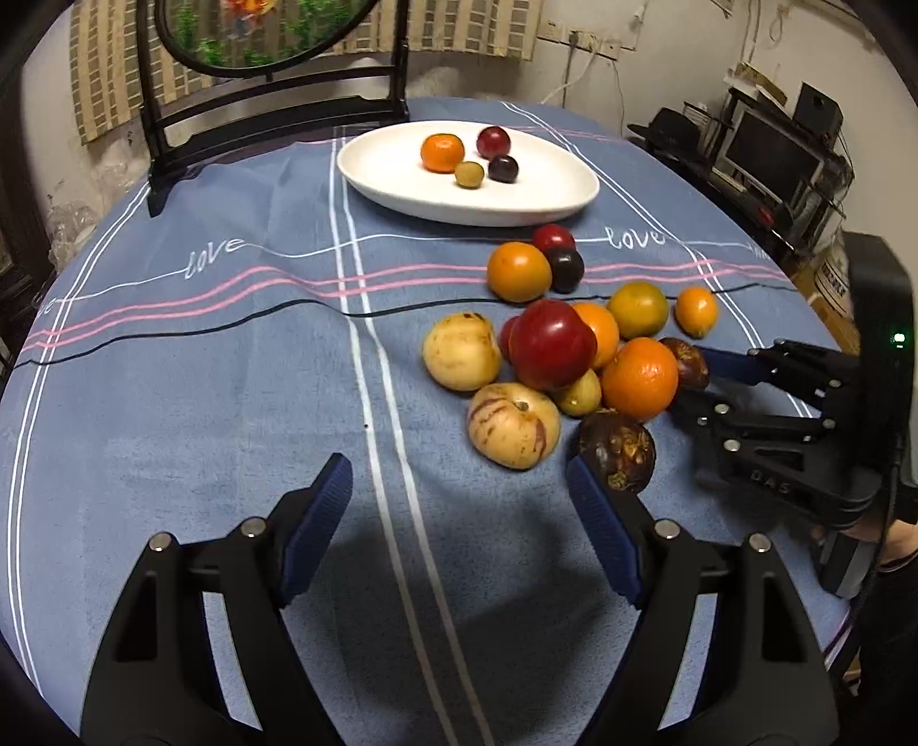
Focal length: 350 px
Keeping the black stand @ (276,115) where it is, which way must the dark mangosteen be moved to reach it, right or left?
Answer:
left
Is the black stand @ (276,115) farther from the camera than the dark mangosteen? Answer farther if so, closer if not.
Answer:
farther
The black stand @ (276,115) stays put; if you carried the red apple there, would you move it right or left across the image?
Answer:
left
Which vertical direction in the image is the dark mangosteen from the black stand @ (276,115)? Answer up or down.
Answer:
down
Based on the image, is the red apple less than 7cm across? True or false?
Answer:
True.
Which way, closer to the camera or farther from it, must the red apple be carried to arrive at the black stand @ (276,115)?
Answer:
farther
